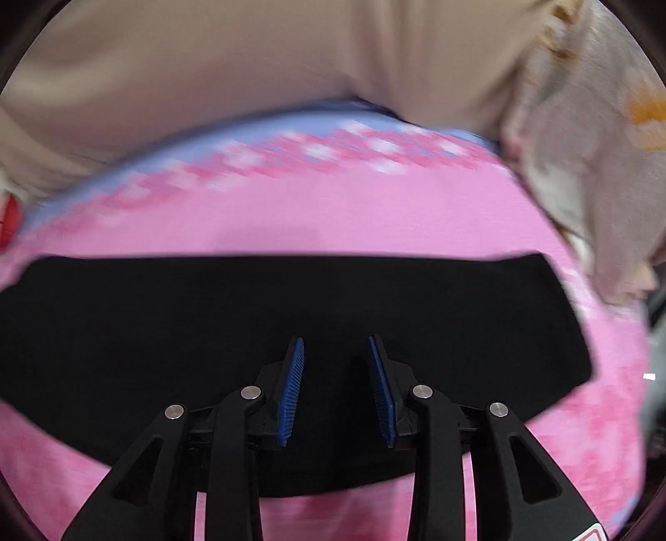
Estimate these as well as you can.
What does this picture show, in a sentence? It shows an open black gripper with blue finger pads in front of a black piece of fabric lying on a pink patterned cloth.
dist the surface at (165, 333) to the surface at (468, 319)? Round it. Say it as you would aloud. seven inches
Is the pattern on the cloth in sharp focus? No, the pattern looks soft and blurry.
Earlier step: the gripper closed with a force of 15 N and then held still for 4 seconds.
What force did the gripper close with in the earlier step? 15 N
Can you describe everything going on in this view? A black two-fingered gripper with blue pads reaches in from the bottom, its fingers apart. Beyond it, a piece of black fabric lies across a pink patterned cloth with a blue edge. Beige fabric fills the top of the view, and a pale patterned cloth hangs at the upper right.
